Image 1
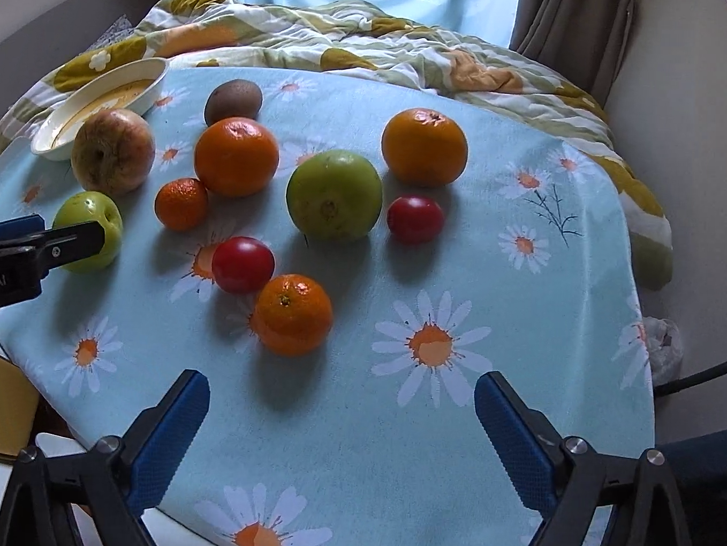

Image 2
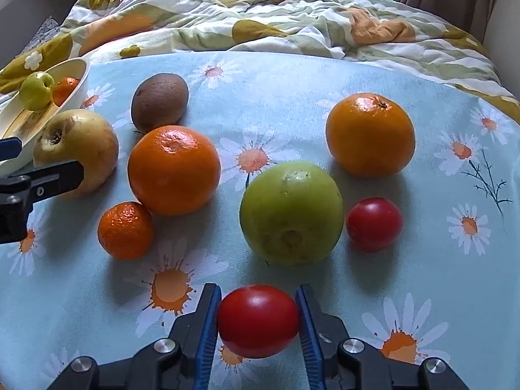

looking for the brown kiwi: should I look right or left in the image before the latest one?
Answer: left
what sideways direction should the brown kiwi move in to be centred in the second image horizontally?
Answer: right
